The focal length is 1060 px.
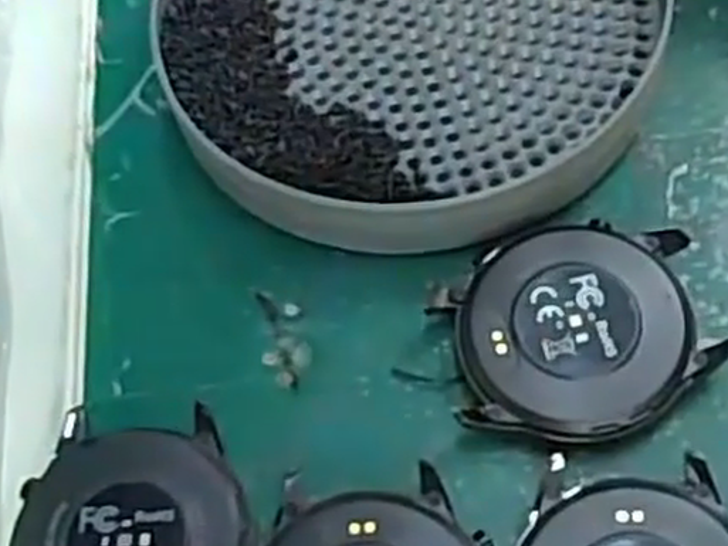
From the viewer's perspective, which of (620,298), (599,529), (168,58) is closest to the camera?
(599,529)

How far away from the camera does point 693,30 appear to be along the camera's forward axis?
0.25 metres

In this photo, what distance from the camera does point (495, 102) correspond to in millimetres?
234

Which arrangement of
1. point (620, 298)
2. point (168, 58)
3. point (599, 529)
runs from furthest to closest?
point (168, 58)
point (620, 298)
point (599, 529)

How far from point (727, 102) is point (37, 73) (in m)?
0.16

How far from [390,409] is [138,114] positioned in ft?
0.32

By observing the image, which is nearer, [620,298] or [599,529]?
[599,529]

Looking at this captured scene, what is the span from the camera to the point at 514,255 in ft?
0.69

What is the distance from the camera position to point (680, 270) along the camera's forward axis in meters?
0.22

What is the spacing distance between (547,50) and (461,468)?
0.321 feet

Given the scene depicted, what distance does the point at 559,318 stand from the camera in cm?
20.4

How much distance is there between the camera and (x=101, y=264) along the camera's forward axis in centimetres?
23.5

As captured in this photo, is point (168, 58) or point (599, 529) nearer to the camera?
point (599, 529)

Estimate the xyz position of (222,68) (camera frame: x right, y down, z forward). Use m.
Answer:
(-0.032, -0.046, 0.240)

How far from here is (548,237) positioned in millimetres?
211

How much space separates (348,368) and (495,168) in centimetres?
5.3

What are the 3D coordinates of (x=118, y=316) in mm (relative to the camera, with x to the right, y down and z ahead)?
(-53, 10, 228)

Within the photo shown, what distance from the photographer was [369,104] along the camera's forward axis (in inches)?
9.36

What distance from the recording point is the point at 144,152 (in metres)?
0.25

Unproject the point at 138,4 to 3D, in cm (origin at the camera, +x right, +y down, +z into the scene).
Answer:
(-5.7, -6.7, 27.1)

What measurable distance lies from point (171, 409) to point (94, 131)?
0.07 m

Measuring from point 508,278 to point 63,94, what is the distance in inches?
4.70

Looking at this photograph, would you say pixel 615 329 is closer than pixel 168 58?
Yes
